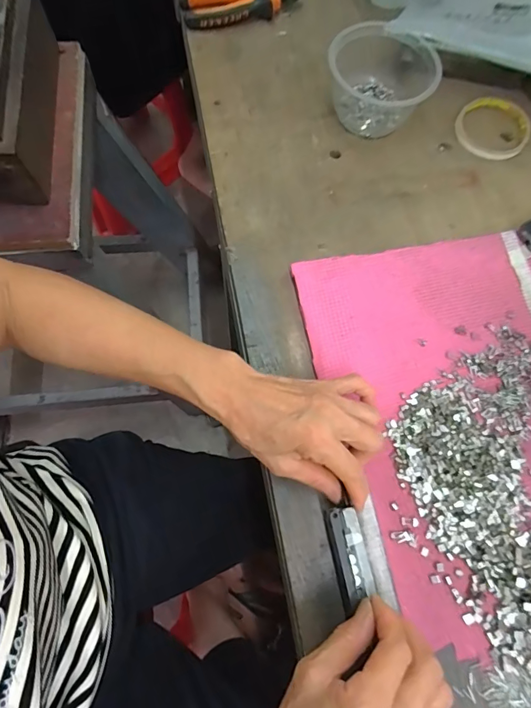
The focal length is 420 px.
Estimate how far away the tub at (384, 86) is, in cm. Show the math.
Endpoints: (381, 20), (381, 137)
True span ≈ 13.0 cm
Span in pixels = 137 − 20 = 117 px
Distance = focal length × true span / span in pixels = 420 × 13.0 / 117 = 46.7 cm
